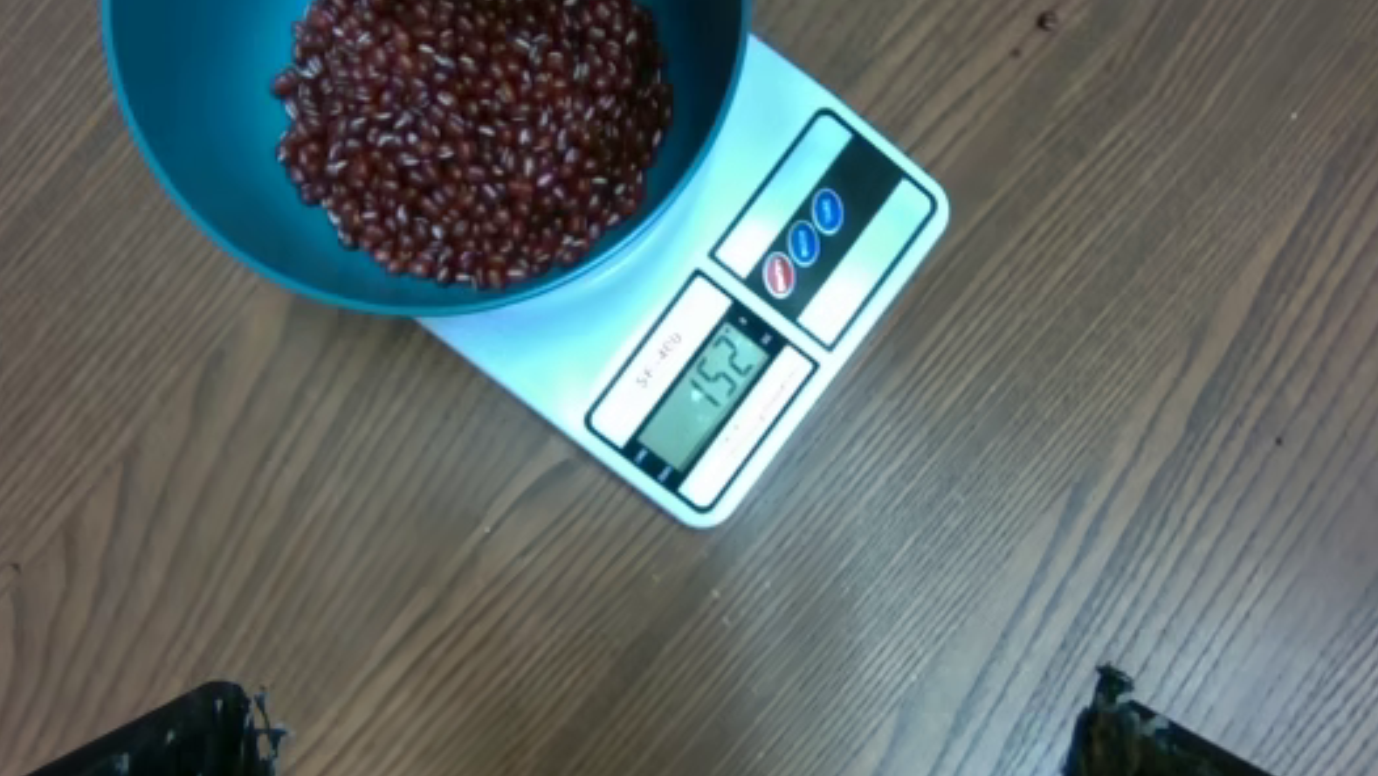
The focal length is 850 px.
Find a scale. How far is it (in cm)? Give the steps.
Pixel: (677, 360)
Opposite edges: (566, 432), (827, 90)
Apparent size = √((827 - 566)² + (432 - 90)²) = 430 px
Actual size ≈ 15.2 cm
Depth = focal length · actual size / apparent size = 850 · 15.2 / 430 = 30.0 cm
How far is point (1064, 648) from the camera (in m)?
0.316
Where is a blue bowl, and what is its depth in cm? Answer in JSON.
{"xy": [197, 11], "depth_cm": 24.5}
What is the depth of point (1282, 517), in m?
0.318
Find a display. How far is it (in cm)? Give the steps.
Pixel: (729, 365)
Opposite edges: (658, 457), (747, 340)
Apparent size = √((747 - 658)² + (457 - 340)²) = 147 px
Actual size ≈ 5.2 cm
Depth = focal length · actual size / apparent size = 850 · 5.2 / 147 = 30.1 cm
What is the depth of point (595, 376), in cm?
29.7
